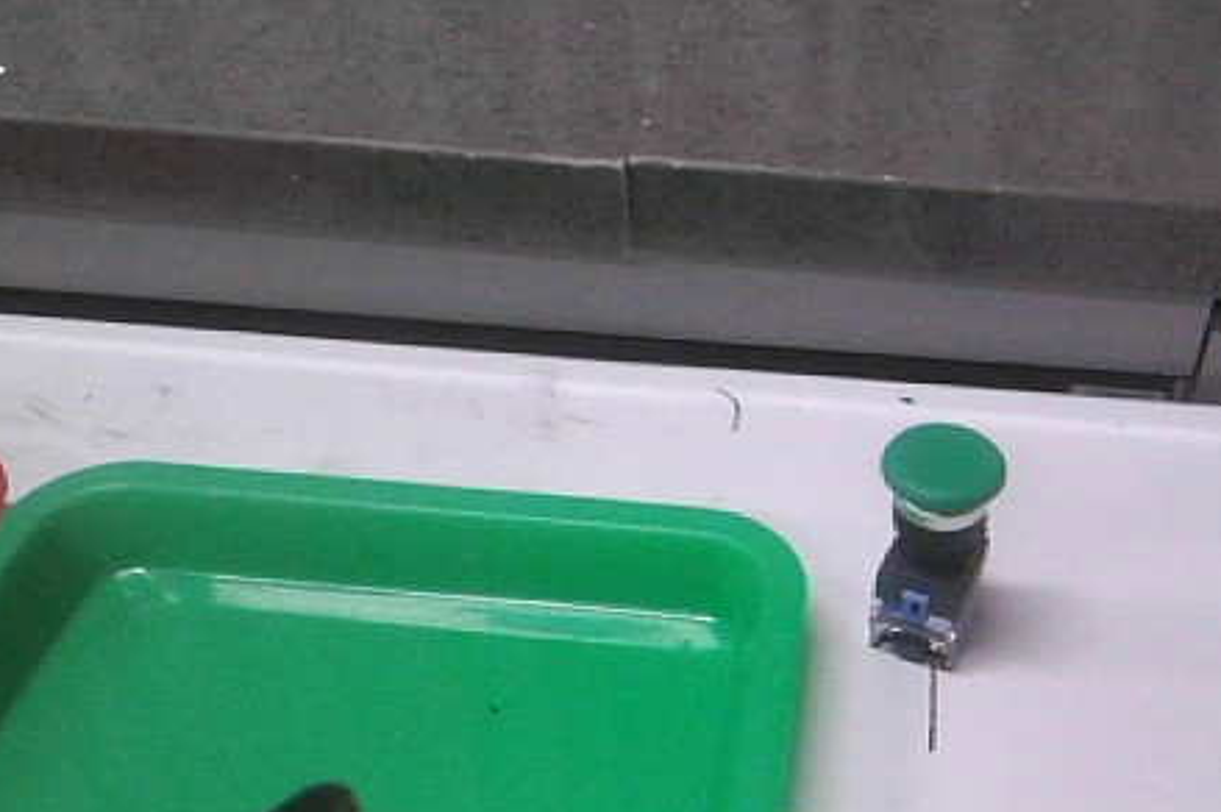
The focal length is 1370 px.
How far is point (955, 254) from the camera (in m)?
0.516
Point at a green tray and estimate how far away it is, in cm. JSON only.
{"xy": [549, 685], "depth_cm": 43.5}
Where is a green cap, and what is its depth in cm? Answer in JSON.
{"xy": [944, 468], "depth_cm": 40.9}
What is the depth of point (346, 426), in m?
0.531
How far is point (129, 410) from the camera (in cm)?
53.3
